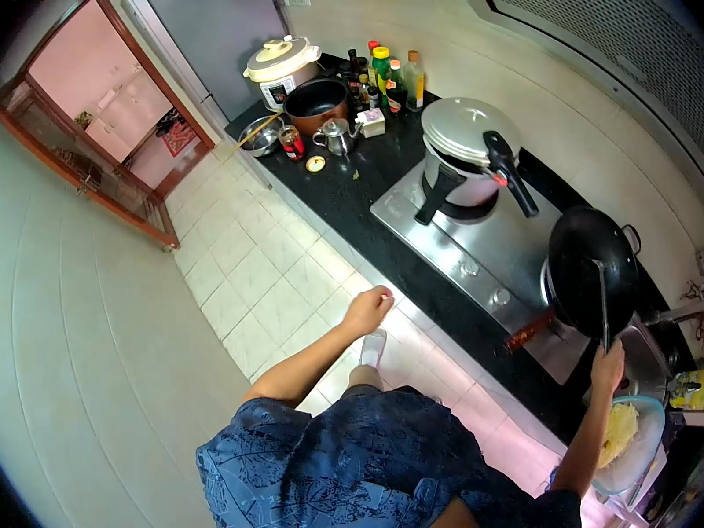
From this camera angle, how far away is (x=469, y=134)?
0.499 m

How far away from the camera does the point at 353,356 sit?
146.6cm

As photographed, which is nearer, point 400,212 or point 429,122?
point 429,122

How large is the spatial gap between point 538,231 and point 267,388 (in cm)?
72.8

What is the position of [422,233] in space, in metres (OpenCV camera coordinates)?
(0.195, -0.084, 0.726)

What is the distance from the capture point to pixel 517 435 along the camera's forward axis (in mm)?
947

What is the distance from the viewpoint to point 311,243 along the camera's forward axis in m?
1.591

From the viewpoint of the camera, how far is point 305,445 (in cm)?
19.5

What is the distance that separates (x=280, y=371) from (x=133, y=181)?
231.0 cm

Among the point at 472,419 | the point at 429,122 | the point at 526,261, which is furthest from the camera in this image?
the point at 472,419

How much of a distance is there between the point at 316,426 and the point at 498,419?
4.093 ft

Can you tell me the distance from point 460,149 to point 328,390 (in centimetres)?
127.5

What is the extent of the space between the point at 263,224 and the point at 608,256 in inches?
70.02

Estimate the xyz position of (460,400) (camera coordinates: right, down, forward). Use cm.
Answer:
(54.1, 68.5, 115.0)

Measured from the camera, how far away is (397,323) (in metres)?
1.323

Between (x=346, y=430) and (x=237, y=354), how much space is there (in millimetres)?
1450

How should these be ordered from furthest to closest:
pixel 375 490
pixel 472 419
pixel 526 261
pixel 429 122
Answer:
pixel 472 419 > pixel 526 261 > pixel 429 122 > pixel 375 490

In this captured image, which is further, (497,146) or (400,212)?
(400,212)

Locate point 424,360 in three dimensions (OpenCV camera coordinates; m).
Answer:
(0.360, 0.487, 1.262)

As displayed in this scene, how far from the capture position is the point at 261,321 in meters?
1.488

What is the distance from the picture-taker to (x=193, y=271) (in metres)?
1.695

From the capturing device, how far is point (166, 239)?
67.25 inches

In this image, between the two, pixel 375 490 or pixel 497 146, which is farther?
pixel 497 146
